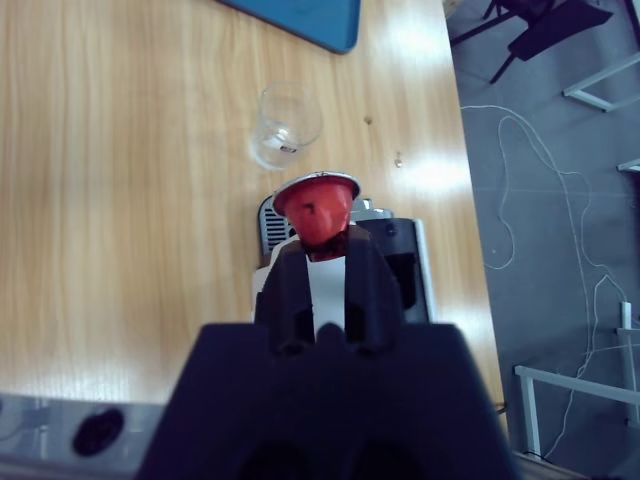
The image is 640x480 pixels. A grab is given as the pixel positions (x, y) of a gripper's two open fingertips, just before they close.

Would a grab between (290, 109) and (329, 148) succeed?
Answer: Yes

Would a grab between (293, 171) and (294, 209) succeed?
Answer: No

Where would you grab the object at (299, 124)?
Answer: [[248, 129], [320, 140]]

